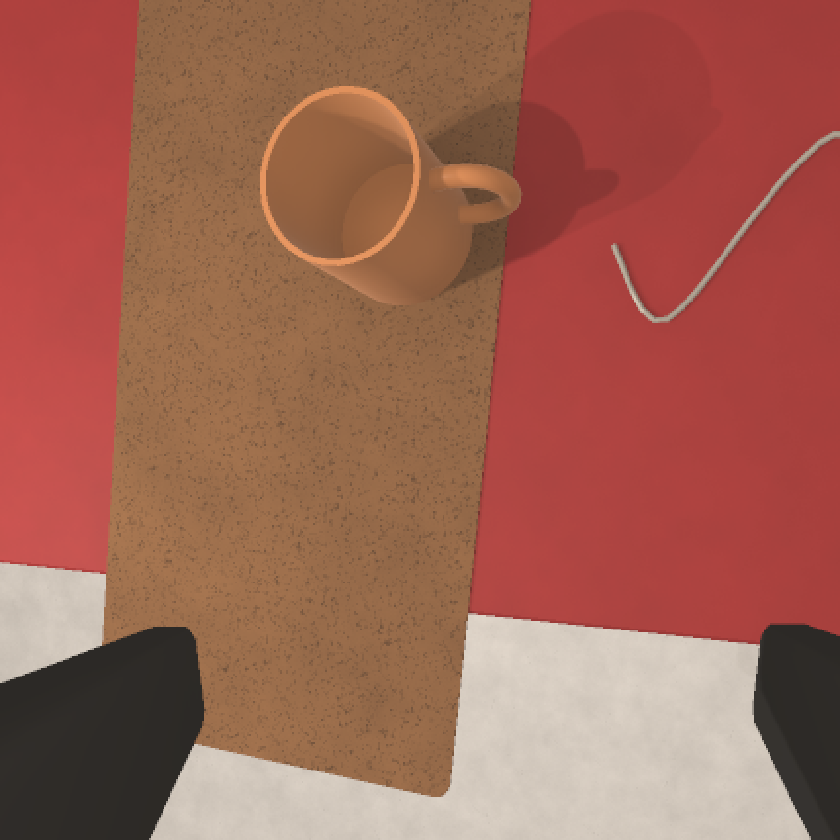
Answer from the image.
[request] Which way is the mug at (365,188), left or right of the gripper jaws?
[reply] left
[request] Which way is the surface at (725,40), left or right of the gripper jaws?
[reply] right
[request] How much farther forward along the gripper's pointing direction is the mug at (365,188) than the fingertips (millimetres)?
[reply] ~377 mm
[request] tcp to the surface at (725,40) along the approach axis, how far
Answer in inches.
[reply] ~13.6 in
